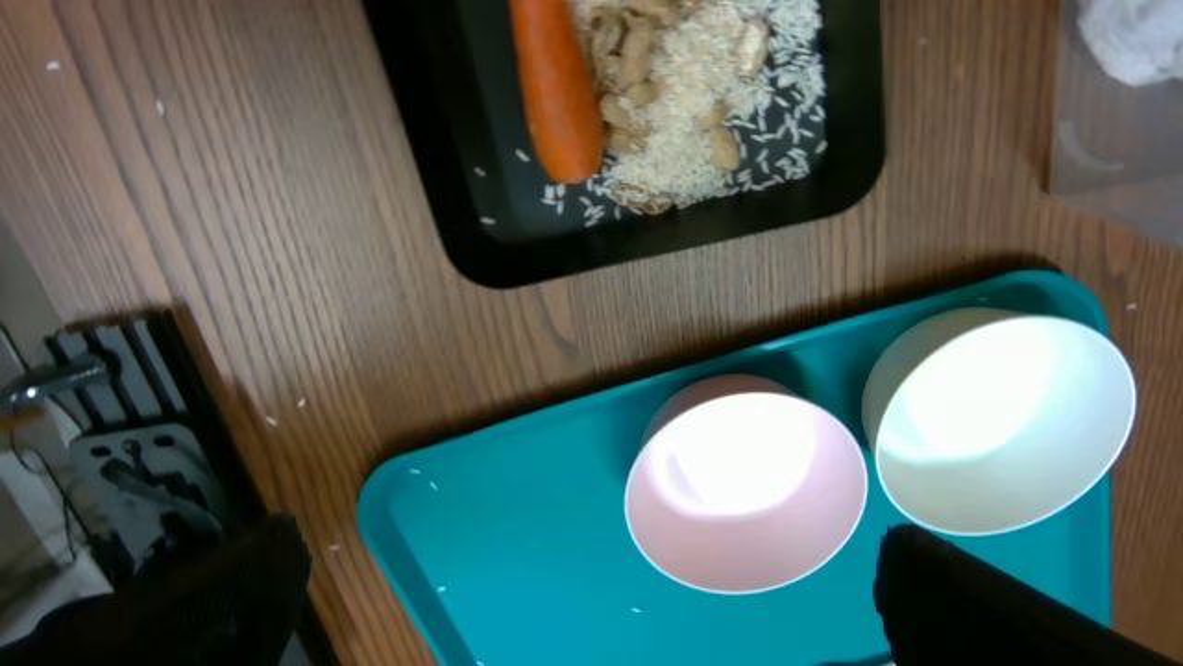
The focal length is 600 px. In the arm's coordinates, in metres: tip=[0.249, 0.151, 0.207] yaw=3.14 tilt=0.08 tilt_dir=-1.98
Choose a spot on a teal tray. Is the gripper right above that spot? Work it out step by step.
Teal tray: at (490, 511)
Spot straight below the gripper: (579, 243)
Offset right in the picture ≈ -0.053 m
Offset up in the picture ≈ -0.164 m
Picture right, in the arm's axes = (cos(yaw), sin(yaw)) = (cos(3.14), sin(3.14)) = (-1.000, 0.002)
Picture up, in the arm's axes = (-sin(yaw), cos(yaw)) = (-0.002, -1.000)
Move = offset right × picture right + offset up × picture up = -0.053 × (-1.000, 0.002) + (-0.164) × (-0.002, -1.000) = (0.053, 0.164) m
New position = tip + move = (0.249, 0.151) + (0.053, 0.164) = (0.302, 0.315) m
Distance to move = √(0.053² + 0.164²) = 0.172 m
Lined up (within 0.02 m)? 0.172 ≥ 0.02, so no
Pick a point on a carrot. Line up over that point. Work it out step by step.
Carrot: at (551, 67)
Spot straight below the gripper: (579, 243)
Offset right in the picture ≈ -0.012 m
Offset up in the picture ≈ 0.075 m
Picture right, in the arm's axes = (cos(yaw), sin(yaw)) = (cos(3.14), sin(3.14)) = (-1.000, 0.002)
Picture up, in the arm's axes = (-sin(yaw), cos(yaw)) = (-0.002, -1.000)
Move = offset right × picture right + offset up × picture up = -0.012 × (-1.000, 0.002) + 0.075 × (-0.002, -1.000) = (0.012, -0.075) m
New position = tip + move = (0.249, 0.151) + (0.012, -0.075) = (0.261, 0.076) m
Distance to move = √(0.012² + (-0.075)²) = 0.076 m
Lined up already (within 0.02 m)? 0.076 ≥ 0.02, so no
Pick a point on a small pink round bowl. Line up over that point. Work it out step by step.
Small pink round bowl: at (745, 493)
Spot straight below the gripper: (579, 243)
Offset right in the picture ≈ 0.094 m
Offset up in the picture ≈ -0.146 m
Picture right, in the arm's axes = (cos(yaw), sin(yaw)) = (cos(3.14), sin(3.14)) = (-1.000, 0.002)
Picture up, in the arm's axes = (-sin(yaw), cos(yaw)) = (-0.002, -1.000)
Move = offset right × picture right + offset up × picture up = 0.094 × (-1.000, 0.002) + (-0.146) × (-0.002, -1.000) = (-0.094, 0.146) m
New position = tip + move = (0.249, 0.151) + (-0.094, 0.146) = (0.155, 0.297) m
Distance to move = √((-0.094)² + 0.146²) = 0.174 m
Lined up already (within 0.02 m)? 0.174 ≥ 0.02, so no
